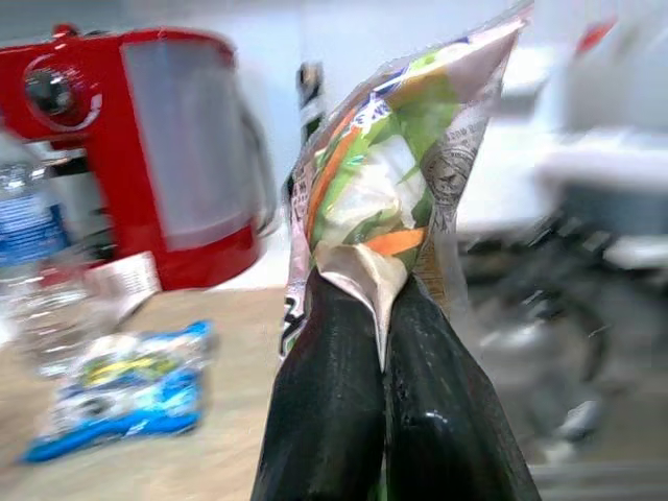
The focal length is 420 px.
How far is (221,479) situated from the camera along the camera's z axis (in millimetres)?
213

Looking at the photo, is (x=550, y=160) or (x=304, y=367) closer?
(x=304, y=367)

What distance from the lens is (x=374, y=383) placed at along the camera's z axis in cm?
6.2

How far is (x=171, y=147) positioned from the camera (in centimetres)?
45.0

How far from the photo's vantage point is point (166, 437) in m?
0.250

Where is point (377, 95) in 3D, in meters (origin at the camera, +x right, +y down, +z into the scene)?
(0.009, -0.031, 0.085)

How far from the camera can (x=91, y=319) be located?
0.361 metres

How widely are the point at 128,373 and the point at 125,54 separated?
0.301 m

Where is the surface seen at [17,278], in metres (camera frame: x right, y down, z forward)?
(-0.244, 0.024, 0.327)

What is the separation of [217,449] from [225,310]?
22.5 cm

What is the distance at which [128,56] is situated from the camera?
1.339 ft

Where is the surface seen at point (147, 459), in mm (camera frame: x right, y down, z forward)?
(-104, 120, 238)

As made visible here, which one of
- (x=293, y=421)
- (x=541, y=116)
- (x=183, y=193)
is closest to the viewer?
(x=293, y=421)

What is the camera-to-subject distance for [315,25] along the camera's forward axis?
0.591 metres

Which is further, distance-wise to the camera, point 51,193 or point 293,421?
point 51,193

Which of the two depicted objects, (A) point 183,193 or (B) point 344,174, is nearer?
(B) point 344,174

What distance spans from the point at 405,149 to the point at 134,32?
1.391ft

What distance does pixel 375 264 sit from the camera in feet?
0.240

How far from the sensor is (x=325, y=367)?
6.2 centimetres

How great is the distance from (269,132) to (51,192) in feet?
1.160

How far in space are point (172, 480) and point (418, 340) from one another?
0.209 metres

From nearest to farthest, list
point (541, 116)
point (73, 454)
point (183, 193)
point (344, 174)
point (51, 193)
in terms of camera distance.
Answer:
point (344, 174) < point (73, 454) < point (51, 193) < point (541, 116) < point (183, 193)
